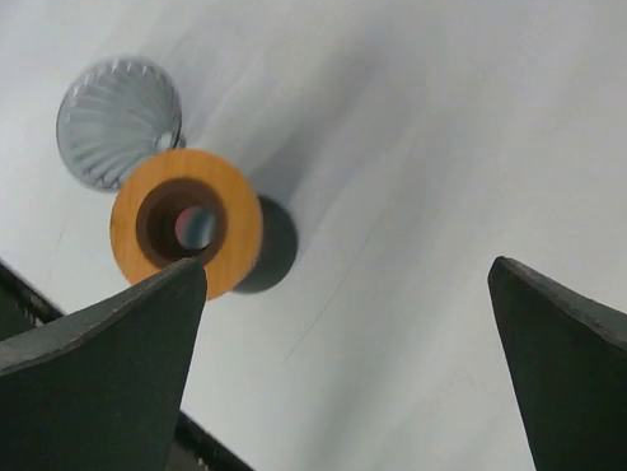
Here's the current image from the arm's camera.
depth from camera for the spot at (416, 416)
The depth is 42.2 cm.
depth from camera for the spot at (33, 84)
The depth is 52.1 cm.
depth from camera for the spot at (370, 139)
The depth is 44.4 cm.
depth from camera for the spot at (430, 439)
The depth is 41.9 cm.
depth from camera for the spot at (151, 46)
The depth is 49.5 cm.
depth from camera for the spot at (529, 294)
The depth is 11.5 cm.
